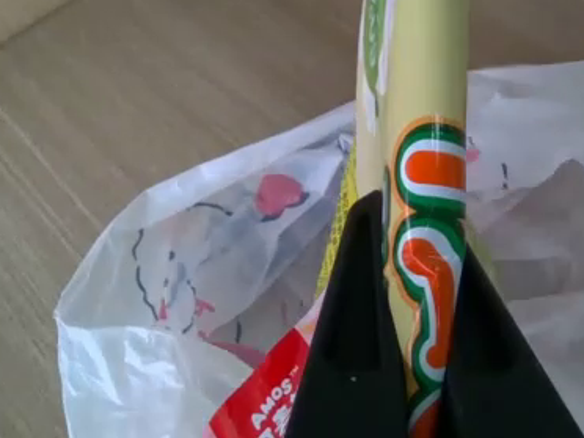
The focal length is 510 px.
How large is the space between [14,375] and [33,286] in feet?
0.144

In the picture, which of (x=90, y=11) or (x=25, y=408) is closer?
(x=25, y=408)

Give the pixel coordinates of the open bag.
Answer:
[179,289]

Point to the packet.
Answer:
(418, 197)

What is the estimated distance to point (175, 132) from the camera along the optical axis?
30.0cm

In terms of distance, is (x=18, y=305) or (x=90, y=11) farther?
(x=90, y=11)

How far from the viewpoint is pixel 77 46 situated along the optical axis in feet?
1.108

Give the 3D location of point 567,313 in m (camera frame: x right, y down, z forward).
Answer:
(0.120, 0.041, 0.212)

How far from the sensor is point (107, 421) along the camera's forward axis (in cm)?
16.3

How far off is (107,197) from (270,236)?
0.354ft

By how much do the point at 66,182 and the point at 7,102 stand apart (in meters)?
0.073

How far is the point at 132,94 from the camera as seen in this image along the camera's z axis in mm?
316

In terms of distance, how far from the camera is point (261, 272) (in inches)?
9.02

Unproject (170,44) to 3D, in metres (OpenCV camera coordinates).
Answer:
(-0.072, -0.105, 0.328)

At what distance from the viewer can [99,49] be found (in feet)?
1.096

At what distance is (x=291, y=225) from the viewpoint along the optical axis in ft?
0.755

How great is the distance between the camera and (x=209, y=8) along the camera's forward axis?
336mm

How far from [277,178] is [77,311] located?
0.302 ft

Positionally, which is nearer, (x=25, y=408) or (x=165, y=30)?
(x=25, y=408)
